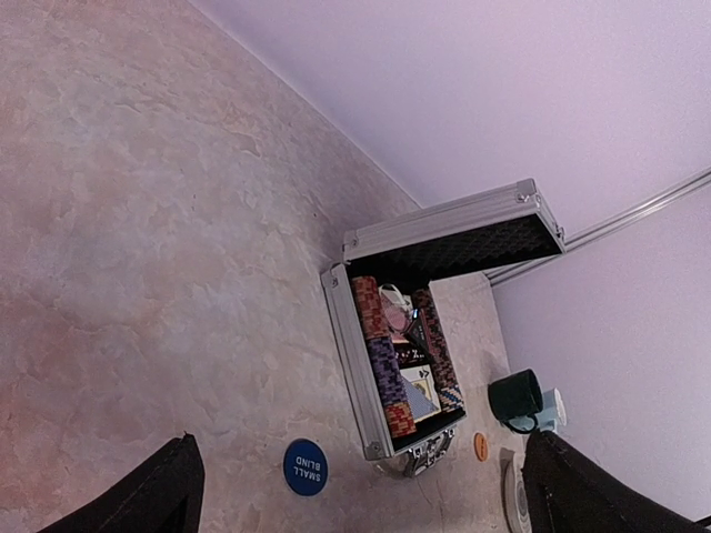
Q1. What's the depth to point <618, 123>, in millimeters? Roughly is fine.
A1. 636 mm

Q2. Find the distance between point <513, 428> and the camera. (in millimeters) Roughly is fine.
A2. 673 mm

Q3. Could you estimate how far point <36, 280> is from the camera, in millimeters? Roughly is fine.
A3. 186 mm

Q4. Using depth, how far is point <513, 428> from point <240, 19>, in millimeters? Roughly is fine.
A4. 843 mm

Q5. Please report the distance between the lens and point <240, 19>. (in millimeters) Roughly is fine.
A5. 475 mm

